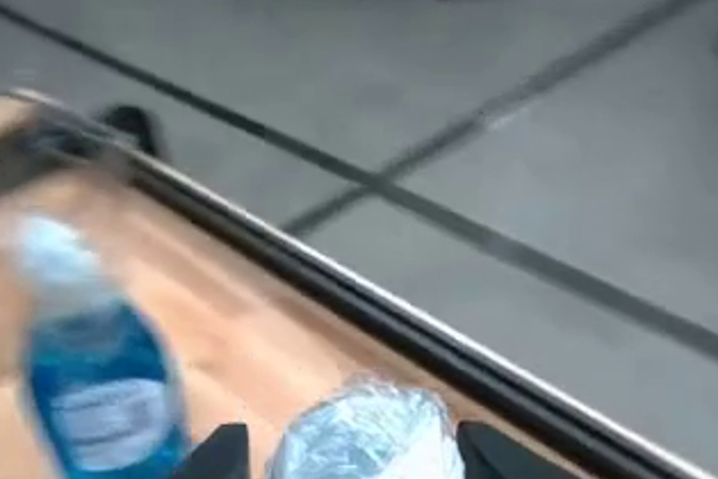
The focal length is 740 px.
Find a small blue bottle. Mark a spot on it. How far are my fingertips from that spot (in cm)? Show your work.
Where the fingertips would meet: pixel (368, 462), depth ≈ 10.9 cm
Small blue bottle: pixel (105, 398), depth ≈ 35.6 cm
Ahead = object depth − fingertip depth = 35.6 − 10.9 = 24.7 cm
Right of the fingertips ≈ -10.2 cm
Down from the fingertips ≈ 1.1 cm
Straight-line distance = √(ahead² + right² + down²) = √(24.7² + (-10.2)² + 1.1²) = 26.7 cm
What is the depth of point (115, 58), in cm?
286.0
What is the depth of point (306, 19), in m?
3.017
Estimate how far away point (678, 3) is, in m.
2.897
